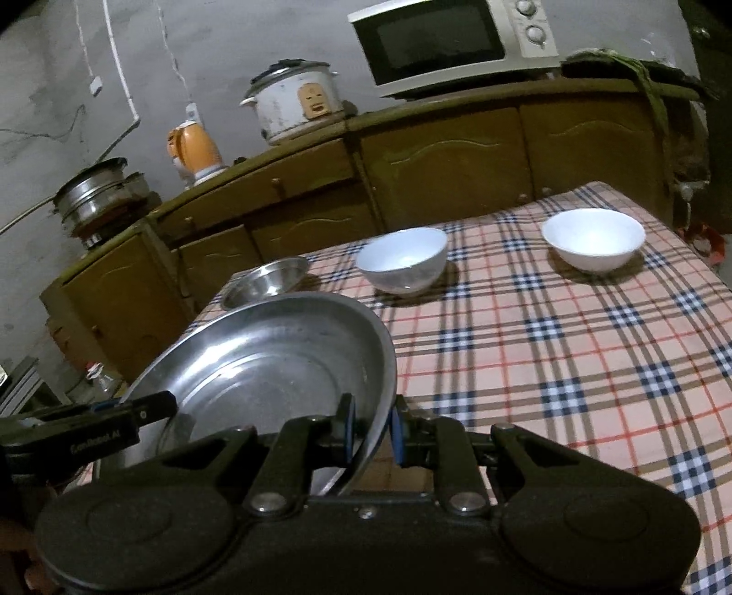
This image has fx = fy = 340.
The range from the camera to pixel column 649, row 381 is 0.218 m.
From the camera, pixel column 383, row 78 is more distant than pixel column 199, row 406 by 0.438 m.
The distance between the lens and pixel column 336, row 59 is 0.933 m.
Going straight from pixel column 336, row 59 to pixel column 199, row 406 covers 1.215 m.
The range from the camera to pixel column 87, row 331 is 0.942 m.
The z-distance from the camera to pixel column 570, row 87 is 0.479 m.
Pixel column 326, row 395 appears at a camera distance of 0.181 m.
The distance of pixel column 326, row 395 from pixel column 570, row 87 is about 0.736 m.
